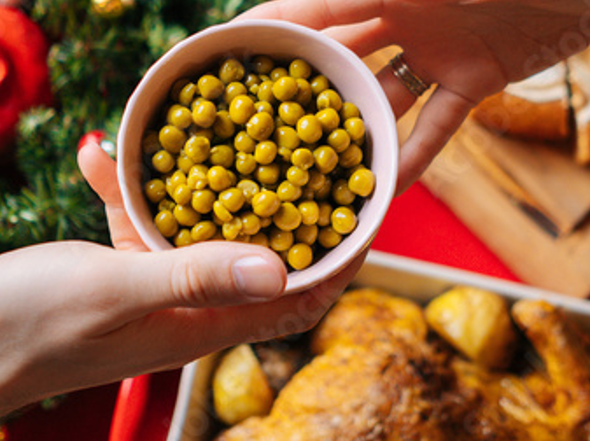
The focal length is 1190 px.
Can you tell how far the small white bowl near 282,51 is from the camera?
[A] 963 mm
[B] 491 mm
[C] 688 mm
[D] 1349 mm
-> [B]
Can you tell how far point 342,340 is from the camera?
[A] 616 mm
[B] 357 mm
-> [A]
Can you tell how far point 39,328 is from the camera?
[A] 472 mm
[B] 290 mm
-> [A]
Can you tell how far point 475,170 is from the camera?
[A] 2194 mm
[B] 1231 mm
[C] 690 mm
-> [C]
Can you tell how far point 552,209 is from the camera?
[A] 5939 mm
[B] 2895 mm
[C] 688 mm
[D] 1411 mm
-> [C]
Can you estimate how far point 39,328 is from the small white bowl near 282,51?
[A] 149 mm
[B] 238 mm
-> [A]
Tell me the distance between point 342,340 and point 552,209.
[A] 328 mm
[B] 74 mm
[C] 156 mm
-> [C]
